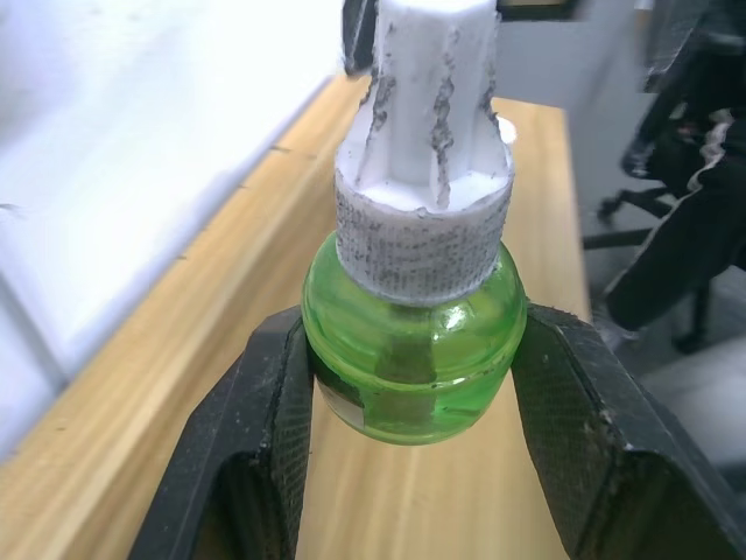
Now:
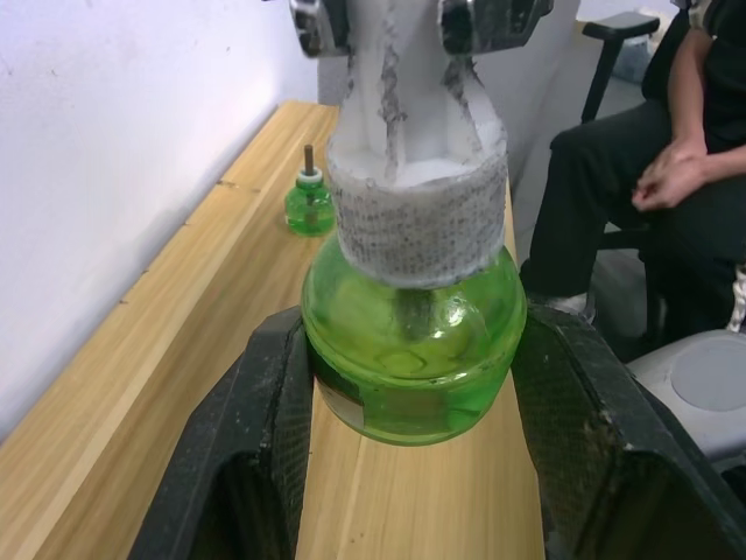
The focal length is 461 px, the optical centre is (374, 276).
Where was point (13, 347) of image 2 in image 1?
[84, 290]
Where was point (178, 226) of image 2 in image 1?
[235, 189]
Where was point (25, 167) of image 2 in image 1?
[104, 114]
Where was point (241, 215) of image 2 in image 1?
[297, 180]
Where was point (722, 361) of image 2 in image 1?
out of view
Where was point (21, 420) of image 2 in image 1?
[87, 362]
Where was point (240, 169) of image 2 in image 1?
[296, 136]
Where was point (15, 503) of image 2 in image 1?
[86, 437]
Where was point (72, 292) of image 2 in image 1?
[137, 243]
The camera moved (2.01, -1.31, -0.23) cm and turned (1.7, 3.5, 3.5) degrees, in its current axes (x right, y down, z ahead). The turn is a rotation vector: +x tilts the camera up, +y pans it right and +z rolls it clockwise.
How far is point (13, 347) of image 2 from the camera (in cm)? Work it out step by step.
Match in image 1: (84, 290)
Lens distortion: too large to triangulate
Depth by eye: about 25.5 cm
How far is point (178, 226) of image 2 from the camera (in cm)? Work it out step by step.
Match in image 1: (235, 189)
Lens distortion: small
Without the rotation = (235, 189) rotated by (-1.7, -3.5, -3.5) degrees = (200, 211)
Parallax in x = 200 - 178 = 22 px
Pixels from centre = 200 - 374 = -174 px
Depth = (focal length * move right - pixels from centre * move ahead) / parallax = (461 * 2.01 - (-174) * (-0.23)) / 22 = (926.61 - 40.02) / 22 = 886.59 / 22 = 40.3 cm
